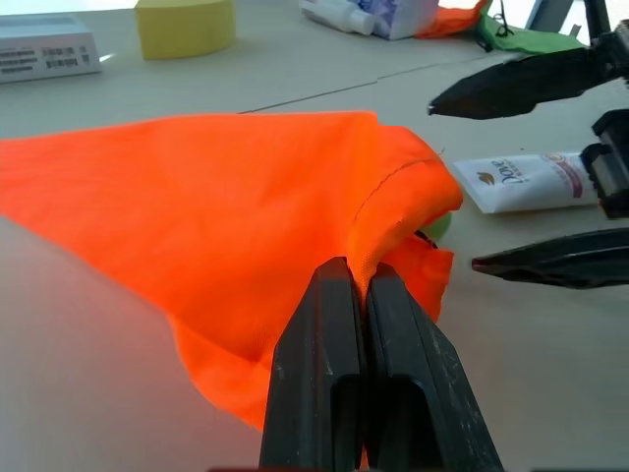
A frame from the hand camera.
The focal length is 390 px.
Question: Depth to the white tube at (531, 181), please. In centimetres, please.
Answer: Roughly 24 cm.

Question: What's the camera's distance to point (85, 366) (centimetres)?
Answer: Roughly 13 cm.

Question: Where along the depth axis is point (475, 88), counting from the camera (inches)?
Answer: Roughly 6 in.

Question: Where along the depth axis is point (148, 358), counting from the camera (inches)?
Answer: Roughly 5 in.

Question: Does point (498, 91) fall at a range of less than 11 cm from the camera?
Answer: No.

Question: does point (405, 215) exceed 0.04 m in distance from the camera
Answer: Yes.

